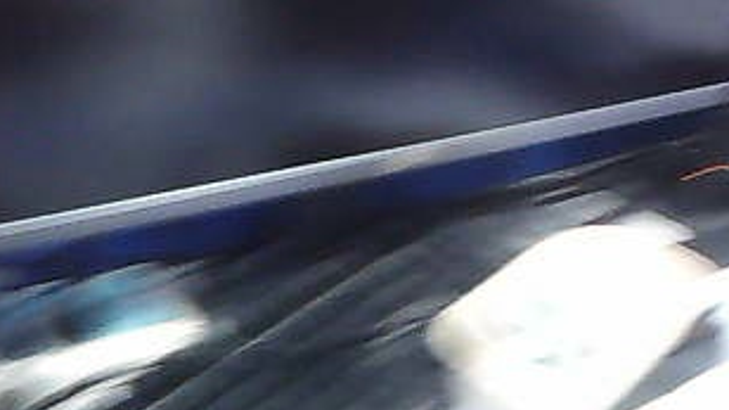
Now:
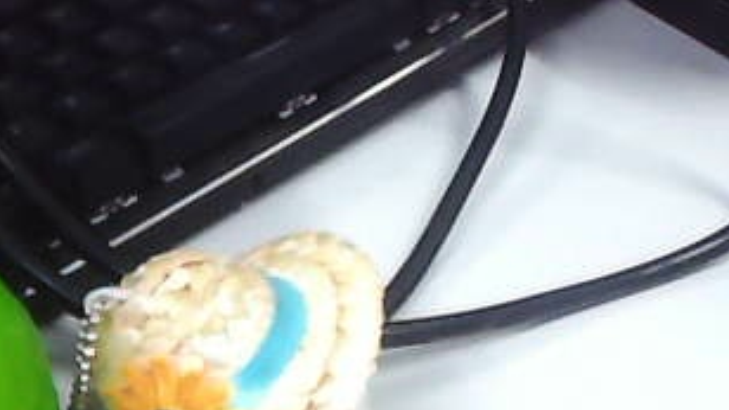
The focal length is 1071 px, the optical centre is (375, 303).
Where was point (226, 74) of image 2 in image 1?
out of view
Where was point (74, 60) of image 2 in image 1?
out of view
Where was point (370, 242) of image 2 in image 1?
out of view
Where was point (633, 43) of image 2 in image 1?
out of view
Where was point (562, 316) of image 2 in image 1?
out of view
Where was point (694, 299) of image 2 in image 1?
out of view
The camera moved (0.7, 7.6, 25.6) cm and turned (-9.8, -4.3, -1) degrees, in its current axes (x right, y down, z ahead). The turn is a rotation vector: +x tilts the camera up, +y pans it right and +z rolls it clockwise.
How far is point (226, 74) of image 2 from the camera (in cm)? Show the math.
Match in image 1: out of view, so can't triangulate
Depth ~ 31.7 cm
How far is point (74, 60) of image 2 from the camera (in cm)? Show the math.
Match in image 1: out of view, so can't triangulate
Depth ~ 31.6 cm
